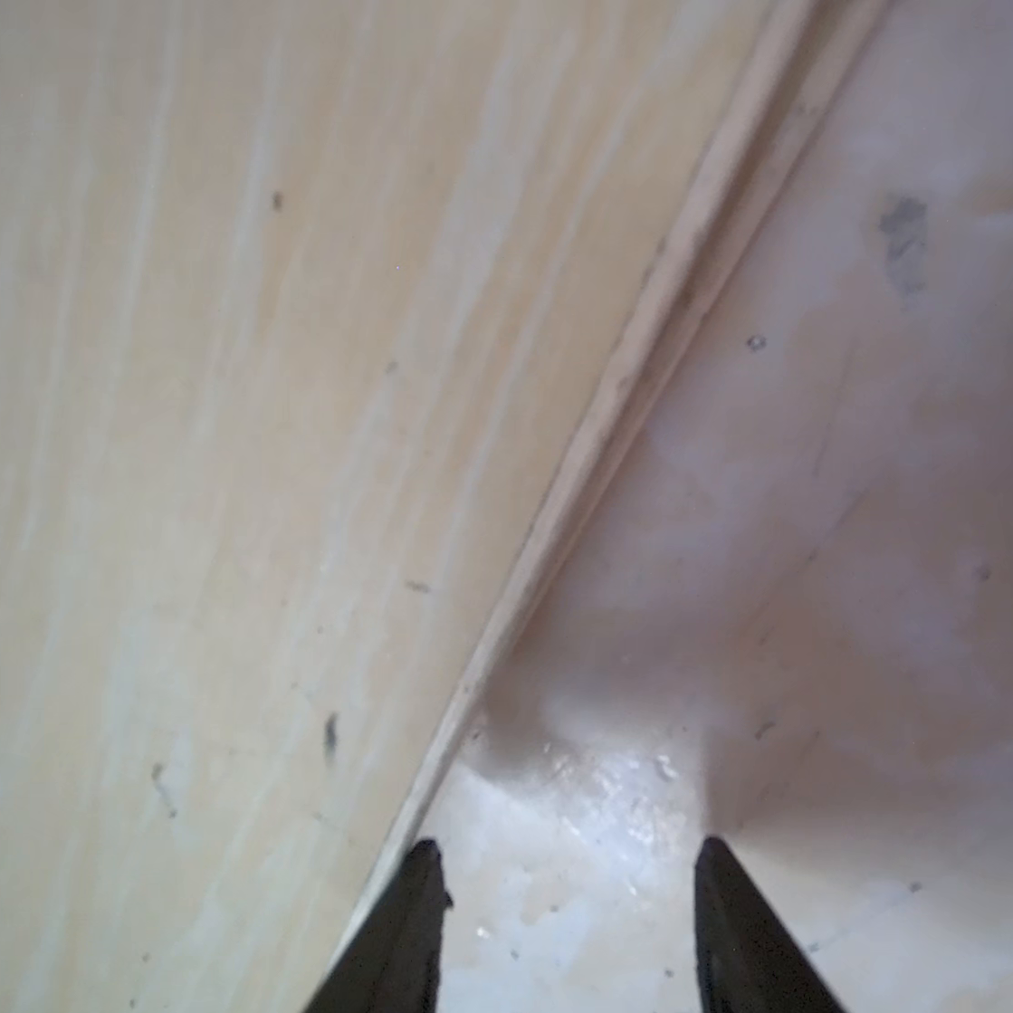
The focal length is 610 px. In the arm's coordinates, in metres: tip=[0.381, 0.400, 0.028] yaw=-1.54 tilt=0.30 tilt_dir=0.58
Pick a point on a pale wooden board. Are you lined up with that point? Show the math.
Pale wooden board: at (162, 300)
Going straight down, the gripper lands at: (575, 811)
Gap right in the picture ≈ -0.064 m
Gap up in the picture ≈ 0.082 m
Picture right, in the arm's axes = (cos(yaw), sin(yaw)) = (cos(-1.54), sin(-1.54)) = (0.031, -1.000)
Picture up, in the arm's axes = (-sin(yaw), cos(yaw)) = (1.000, 0.031)
Move = gap right × picture right + gap up × picture up = -0.064 × (0.031, -1.000) + 0.082 × (1.000, 0.031) = (0.080, 0.067) m
Target = tip + move = (0.381, 0.400) + (0.080, 0.067) = (0.461, 0.467) m
Length of the move = √(0.080² + 0.067²) = 0.104 m
Lined up (within 0.02 m)? 0.104 ≥ 0.02, so no
